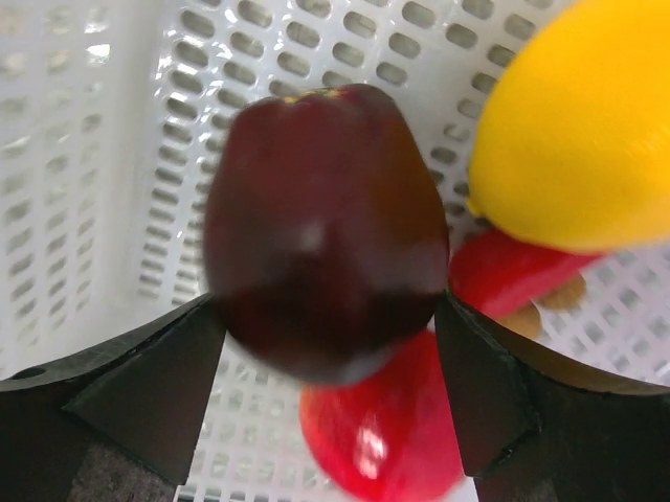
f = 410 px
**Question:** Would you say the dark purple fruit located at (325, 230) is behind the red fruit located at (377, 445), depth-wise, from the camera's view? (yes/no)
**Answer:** No

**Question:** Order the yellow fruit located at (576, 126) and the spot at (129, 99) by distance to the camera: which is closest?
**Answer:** The yellow fruit located at (576, 126)

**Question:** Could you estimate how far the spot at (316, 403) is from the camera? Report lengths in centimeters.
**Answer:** 16.2 centimeters

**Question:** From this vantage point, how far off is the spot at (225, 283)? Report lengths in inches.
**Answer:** 4.7 inches

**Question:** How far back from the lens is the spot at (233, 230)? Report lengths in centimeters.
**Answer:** 11.3 centimeters

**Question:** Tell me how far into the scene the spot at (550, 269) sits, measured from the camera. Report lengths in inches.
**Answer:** 6.0 inches

